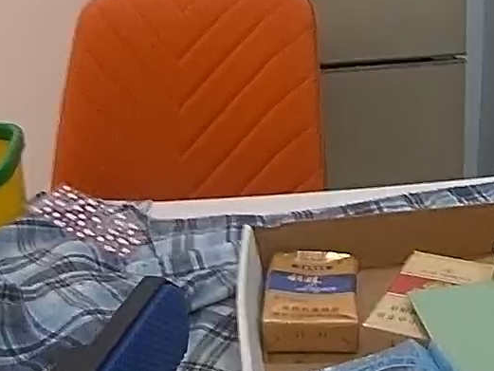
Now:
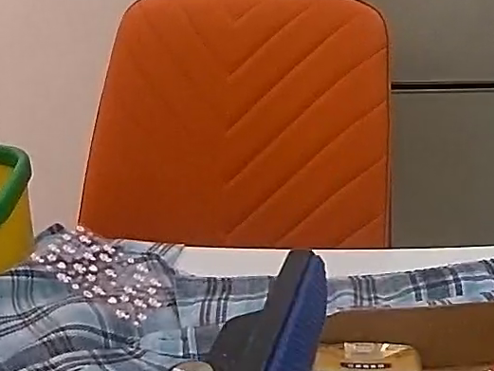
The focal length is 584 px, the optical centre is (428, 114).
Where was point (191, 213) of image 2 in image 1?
[151, 184]
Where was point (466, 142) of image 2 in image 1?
[396, 114]
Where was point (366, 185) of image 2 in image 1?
[302, 145]
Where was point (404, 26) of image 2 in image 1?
[332, 10]
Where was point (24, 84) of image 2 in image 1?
out of view
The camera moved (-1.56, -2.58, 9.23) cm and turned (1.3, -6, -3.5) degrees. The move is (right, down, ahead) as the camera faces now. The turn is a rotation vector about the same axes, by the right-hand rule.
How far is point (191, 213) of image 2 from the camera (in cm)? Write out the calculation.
Match in image 1: (151, 184)
Lens distortion: too large to triangulate
Depth by eye ≈ 60.9 cm
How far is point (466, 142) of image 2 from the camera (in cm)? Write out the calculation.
Match in image 1: (396, 114)
Lens distortion: small
With the camera's turn undone = (396, 114) rotated by (-1.3, 6, 3.5) degrees = (457, 127)
Shift in y = 127 - 142 = -15 px
Pixels from centre = 127 - 114 = 13 px
Depth = (focal length × move down - pixels from centre × move ahead) / shift = (584 × (-2.58) - 13 × 9.23) / (-15) = (-1506.72 - 119.99) / (-15) = -1626.71 / (-15) = 108.4 cm
